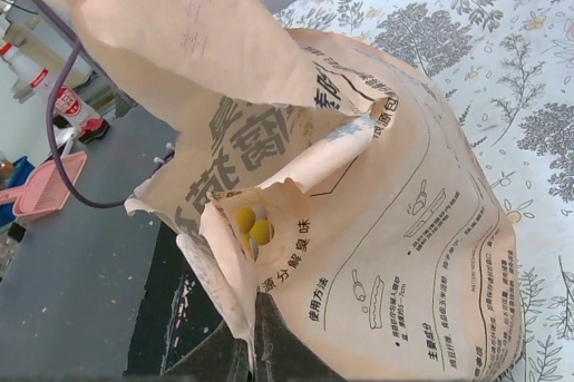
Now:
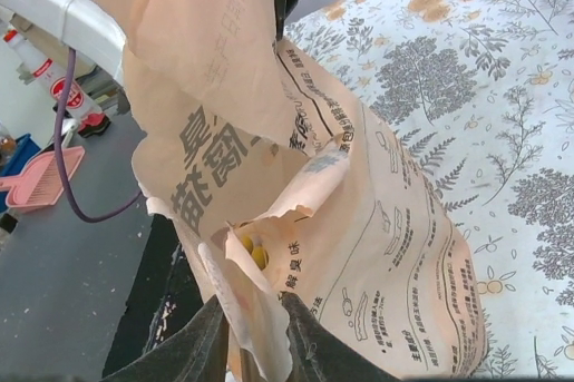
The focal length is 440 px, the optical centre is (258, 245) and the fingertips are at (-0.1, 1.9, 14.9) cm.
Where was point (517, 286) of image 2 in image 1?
[536, 213]
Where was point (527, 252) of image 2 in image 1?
[542, 180]
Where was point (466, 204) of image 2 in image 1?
[475, 146]
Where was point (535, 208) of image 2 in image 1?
[544, 140]
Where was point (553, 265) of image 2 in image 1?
[569, 189]
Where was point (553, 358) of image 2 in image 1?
out of view
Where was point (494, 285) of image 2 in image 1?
[512, 215]
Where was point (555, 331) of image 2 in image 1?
out of view
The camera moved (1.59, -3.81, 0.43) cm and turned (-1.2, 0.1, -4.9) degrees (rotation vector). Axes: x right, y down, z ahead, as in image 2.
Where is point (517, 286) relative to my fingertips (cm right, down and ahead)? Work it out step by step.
Match in image 1: (536, 213)
Lens distortion: small
Without the rotation = (536, 213) rotated by (1.2, -0.1, 4.9) degrees = (537, 228)
Shift in y = 228 - 286 = -58 px
Pixels from centre = 228 - 245 = -17 px
Depth = (focal length * move down - pixels from centre * move ahead) / shift = (440 * (-3.81) - (-17) * 0.43) / (-58) = (-1676.4 - (-7.31)) / (-58) = -1669.09 / (-58) = 28.8 cm
Right of the camera ~ 17.2 cm
Down from the camera ~ 2.7 cm
Offset = (right, down, depth) - fingertips = (17.2, 2.7, 28.8) - (-0.1, 1.9, 14.9) = (17.3, 0.8, 13.9) cm
Between the fingers? no
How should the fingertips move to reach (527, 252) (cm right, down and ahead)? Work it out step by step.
Match in image 1: (542, 180)
Lens distortion: small
Without the rotation = (542, 180) rotated by (1.2, -0.1, 4.9) degrees = (547, 195)
Shift in y = 195 - 252 = -57 px
Pixels from centre = 195 - 245 = -50 px
Depth = (focal length * move down - pixels from centre * move ahead) / shift = (440 * (-3.81) - (-50) * 0.43) / (-57) = (-1676.4 - (-21.5)) / (-57) = -1654.9 / (-57) = 29.0 cm
Right of the camera ~ 17.9 cm
Down from the camera ~ 0.5 cm
Offset = (right, down, depth) - fingertips = (17.9, 0.5, 29.0) - (-0.1, 1.9, 14.9) = (18.0, -1.4, 14.1) cm
Between the fingers? no
